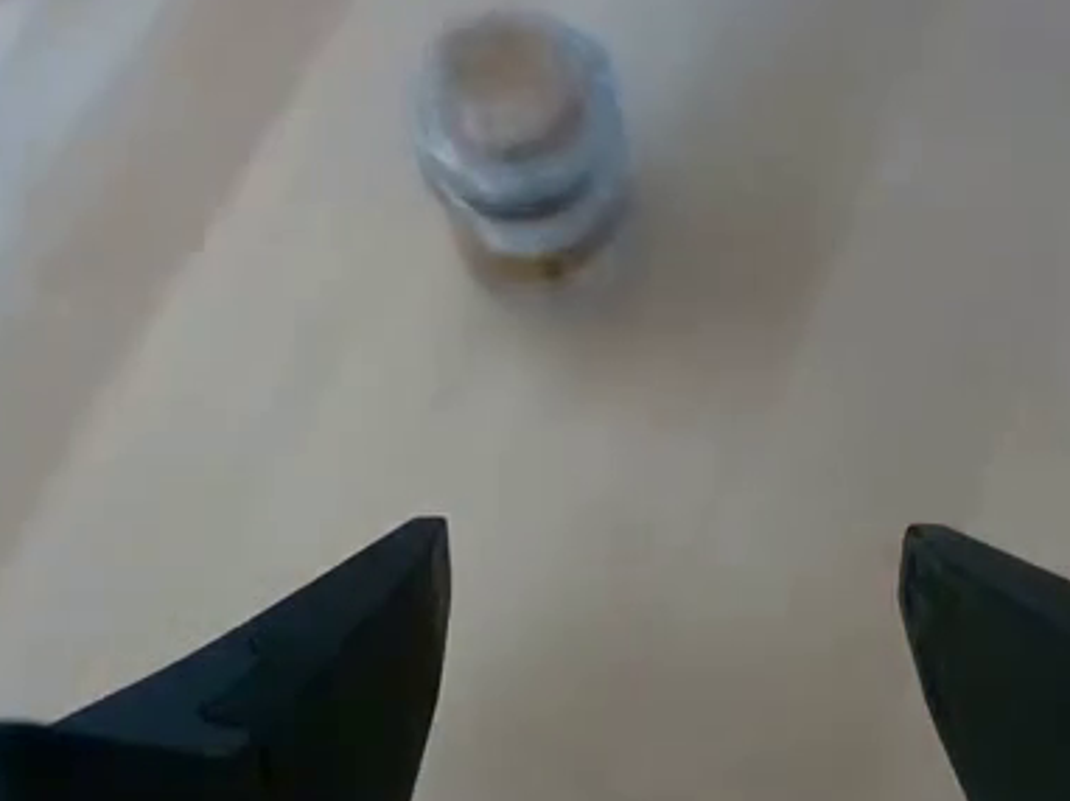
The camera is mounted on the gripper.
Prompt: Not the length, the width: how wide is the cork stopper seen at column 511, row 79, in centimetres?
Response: 2.5 centimetres

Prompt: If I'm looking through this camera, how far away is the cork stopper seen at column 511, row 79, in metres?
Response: 0.157 metres

